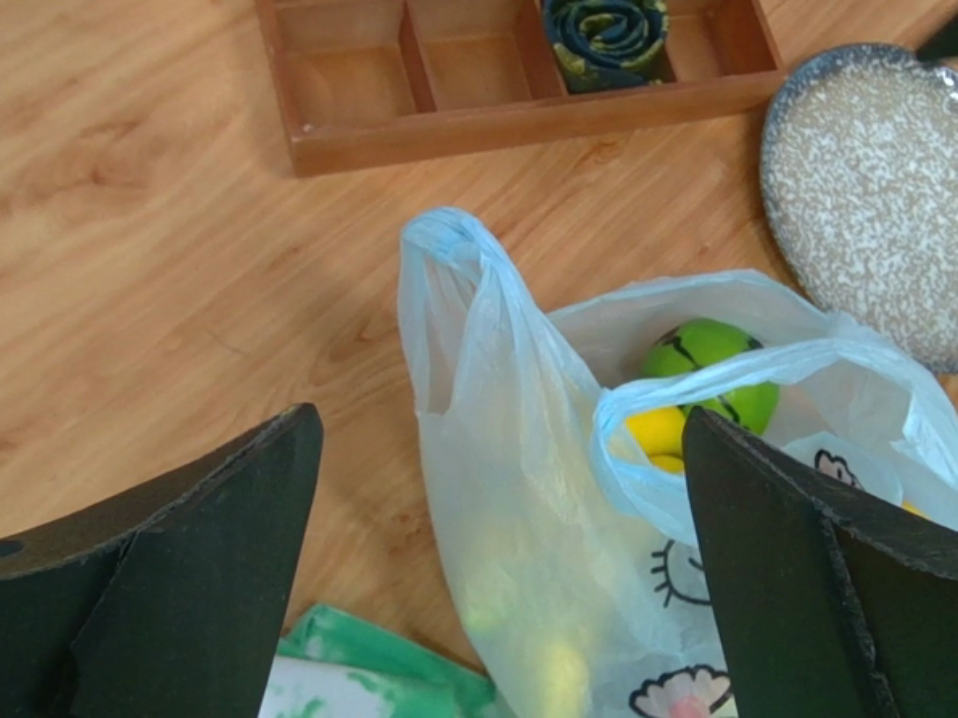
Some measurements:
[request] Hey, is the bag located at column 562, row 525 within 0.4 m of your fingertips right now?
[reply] Yes.
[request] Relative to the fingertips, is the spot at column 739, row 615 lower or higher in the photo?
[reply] Lower.
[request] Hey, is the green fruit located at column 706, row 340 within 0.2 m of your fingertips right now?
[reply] No.
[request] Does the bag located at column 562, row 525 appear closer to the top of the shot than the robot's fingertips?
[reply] No.
